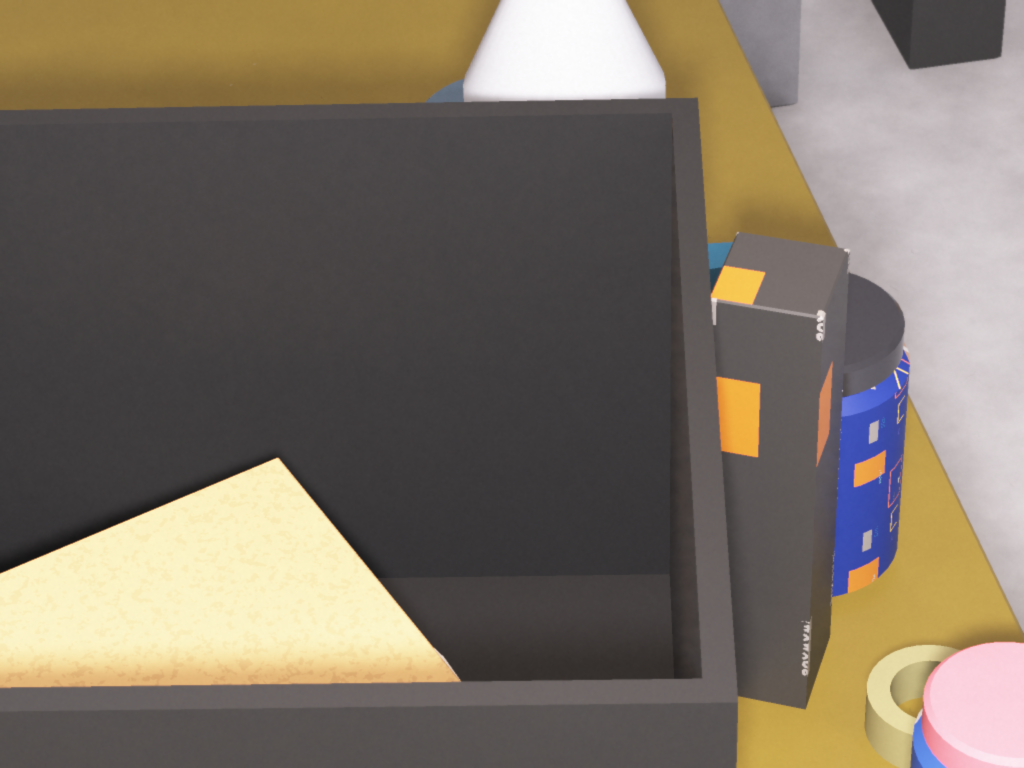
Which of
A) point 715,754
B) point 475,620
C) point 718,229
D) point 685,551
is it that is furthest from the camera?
point 718,229

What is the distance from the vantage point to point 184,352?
3.633ft

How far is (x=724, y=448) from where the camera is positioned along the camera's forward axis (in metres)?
1.049

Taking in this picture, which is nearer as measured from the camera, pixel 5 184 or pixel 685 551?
pixel 685 551

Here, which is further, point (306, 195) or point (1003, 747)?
point (306, 195)

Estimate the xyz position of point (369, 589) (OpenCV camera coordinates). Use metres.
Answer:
(-0.049, 0.071, 1.032)

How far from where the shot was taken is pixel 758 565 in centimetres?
107.8

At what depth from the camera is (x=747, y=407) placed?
40.73 inches

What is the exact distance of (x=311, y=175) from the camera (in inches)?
41.60

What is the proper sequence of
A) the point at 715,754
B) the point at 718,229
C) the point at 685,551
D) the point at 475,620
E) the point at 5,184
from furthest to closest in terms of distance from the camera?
1. the point at 718,229
2. the point at 475,620
3. the point at 5,184
4. the point at 685,551
5. the point at 715,754

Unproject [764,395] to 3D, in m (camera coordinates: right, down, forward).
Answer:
(0.087, 0.004, 1.029)

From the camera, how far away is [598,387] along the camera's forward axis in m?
1.115

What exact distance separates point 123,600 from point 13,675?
4.8cm

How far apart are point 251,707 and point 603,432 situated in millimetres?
339

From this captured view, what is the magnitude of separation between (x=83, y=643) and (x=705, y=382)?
0.241 m

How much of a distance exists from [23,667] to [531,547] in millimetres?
239

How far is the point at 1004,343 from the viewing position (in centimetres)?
233.8

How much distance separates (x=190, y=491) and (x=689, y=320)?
280mm

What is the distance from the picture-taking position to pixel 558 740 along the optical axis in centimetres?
82.1

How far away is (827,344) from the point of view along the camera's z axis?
3.343 ft

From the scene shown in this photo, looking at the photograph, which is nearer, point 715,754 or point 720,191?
point 715,754

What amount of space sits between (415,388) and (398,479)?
46mm

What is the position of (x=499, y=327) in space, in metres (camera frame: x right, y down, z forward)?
(-0.005, -0.021, 1.098)
